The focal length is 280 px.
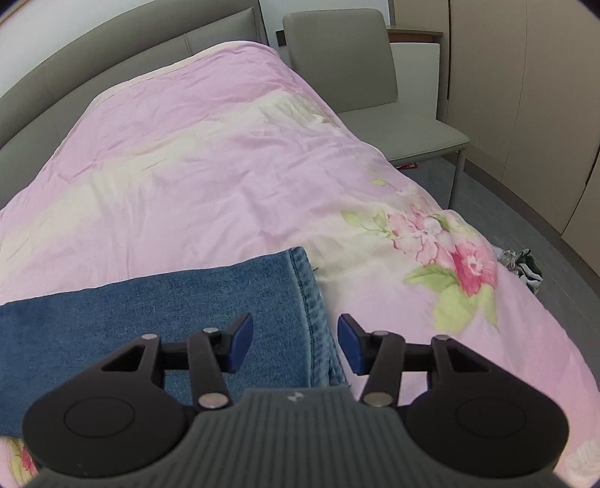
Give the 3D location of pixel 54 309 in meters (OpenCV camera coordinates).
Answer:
(-0.385, 0.090, 0.327)

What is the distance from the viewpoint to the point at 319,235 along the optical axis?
321mm

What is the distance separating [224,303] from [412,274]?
0.192 metres

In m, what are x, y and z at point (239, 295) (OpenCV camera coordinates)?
(-0.057, 0.043, 0.285)

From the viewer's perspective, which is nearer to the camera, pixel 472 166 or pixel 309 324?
pixel 309 324

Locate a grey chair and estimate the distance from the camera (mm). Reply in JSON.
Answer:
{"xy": [375, 86], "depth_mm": 968}

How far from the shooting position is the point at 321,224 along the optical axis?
0.330m

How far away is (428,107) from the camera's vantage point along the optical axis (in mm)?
1278

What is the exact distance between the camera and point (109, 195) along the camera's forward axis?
1.643ft

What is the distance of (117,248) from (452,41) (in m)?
1.634

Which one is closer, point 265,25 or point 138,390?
point 138,390

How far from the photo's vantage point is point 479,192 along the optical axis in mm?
1300

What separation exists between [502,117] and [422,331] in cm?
136.4

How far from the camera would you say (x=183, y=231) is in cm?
37.9

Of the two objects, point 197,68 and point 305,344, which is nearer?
point 305,344

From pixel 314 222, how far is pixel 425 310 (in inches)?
6.51

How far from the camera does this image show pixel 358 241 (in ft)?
0.983

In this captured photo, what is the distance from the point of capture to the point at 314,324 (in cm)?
24.2
